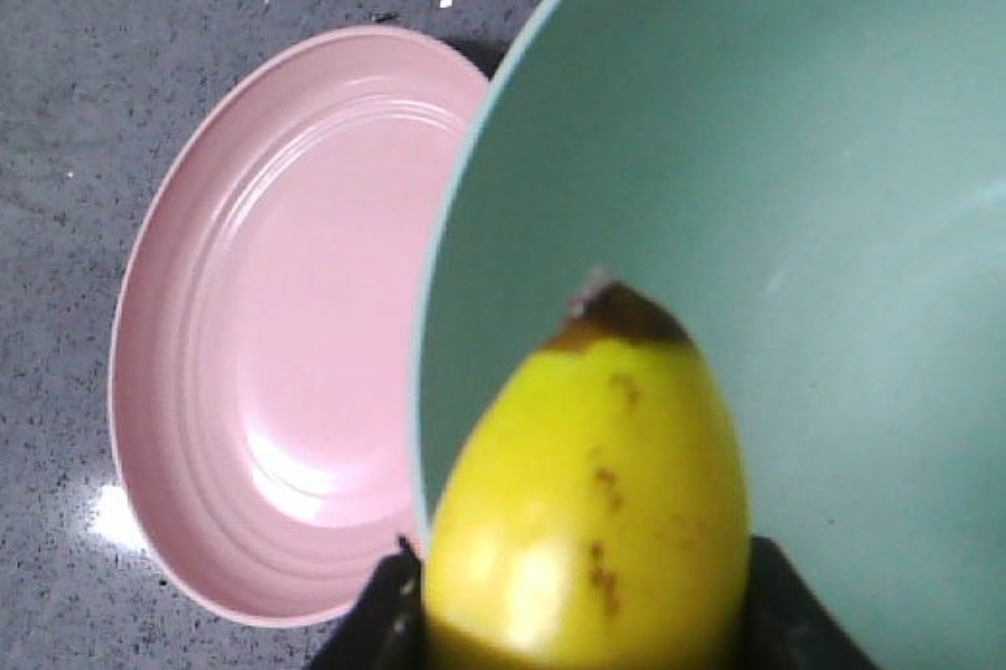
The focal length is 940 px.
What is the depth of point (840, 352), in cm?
22.5
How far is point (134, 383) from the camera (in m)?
0.37
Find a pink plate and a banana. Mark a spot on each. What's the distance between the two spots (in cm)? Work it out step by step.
Pink plate: pixel (263, 344), depth ≈ 35.6 cm
Banana: pixel (589, 560), depth ≈ 8.6 cm
Gap in the image plane ≈ 11.1 cm
Depth gap = 35.6 - 8.6 = 27.0 cm
Distance = sqrt(gap in the image plane^2 + depth gap^2) = sqrt(11.1^2 + 27.0^2) = 29.2 cm
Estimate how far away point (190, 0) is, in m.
0.44
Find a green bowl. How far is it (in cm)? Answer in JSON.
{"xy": [854, 138], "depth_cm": 21.4}
